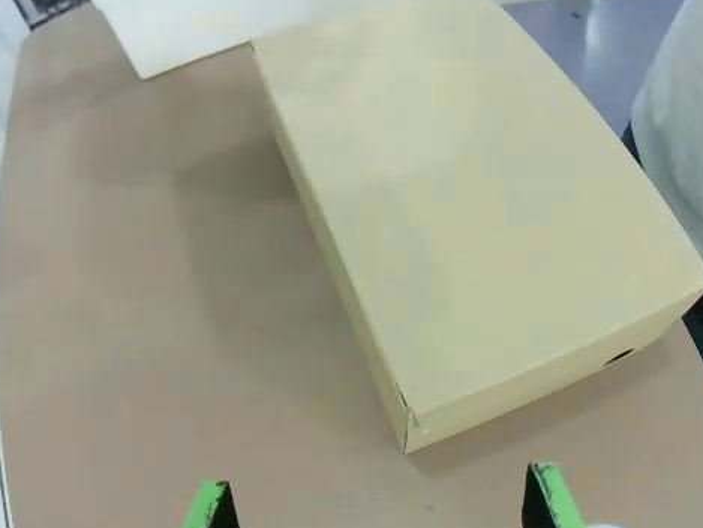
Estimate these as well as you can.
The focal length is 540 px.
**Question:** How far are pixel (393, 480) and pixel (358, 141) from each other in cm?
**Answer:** About 23.7 centimetres.

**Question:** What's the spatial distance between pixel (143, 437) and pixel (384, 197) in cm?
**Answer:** About 26.3 centimetres.

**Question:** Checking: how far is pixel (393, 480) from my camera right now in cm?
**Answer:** About 36.3 centimetres.

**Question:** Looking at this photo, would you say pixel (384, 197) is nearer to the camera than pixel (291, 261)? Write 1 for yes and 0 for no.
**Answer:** 1

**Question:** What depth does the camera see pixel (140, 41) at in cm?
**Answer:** About 55.4 centimetres.

